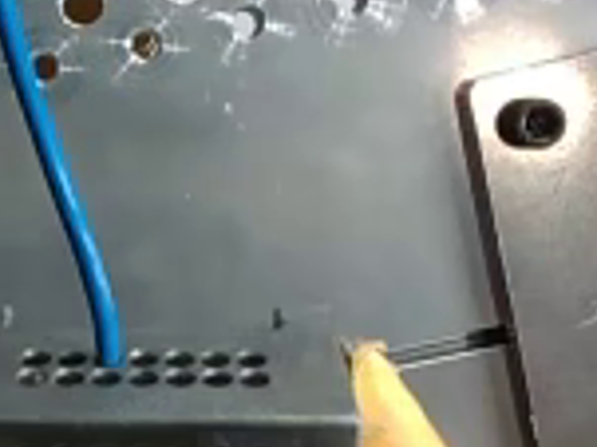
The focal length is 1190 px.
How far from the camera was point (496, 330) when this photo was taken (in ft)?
0.799

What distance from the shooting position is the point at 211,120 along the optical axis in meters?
0.229

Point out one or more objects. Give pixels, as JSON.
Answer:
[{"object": "blue cable", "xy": [21, 57]}, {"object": "connector", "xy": [132, 417]}]

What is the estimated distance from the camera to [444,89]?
23.5 cm

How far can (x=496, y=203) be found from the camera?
0.769 feet

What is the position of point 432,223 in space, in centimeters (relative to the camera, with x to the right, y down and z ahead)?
(2.6, 0.0, 23.8)

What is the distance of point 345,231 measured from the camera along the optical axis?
0.235 metres

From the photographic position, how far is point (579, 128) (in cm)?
23.5

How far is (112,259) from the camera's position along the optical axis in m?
0.228

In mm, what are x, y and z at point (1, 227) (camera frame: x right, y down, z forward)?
(-57, 1, 224)

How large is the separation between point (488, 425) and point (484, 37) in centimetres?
7.6

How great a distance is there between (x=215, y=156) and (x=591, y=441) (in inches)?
3.60

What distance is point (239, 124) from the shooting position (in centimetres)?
23.0

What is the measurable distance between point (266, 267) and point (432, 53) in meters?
0.052

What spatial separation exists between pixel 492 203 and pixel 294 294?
0.041 meters
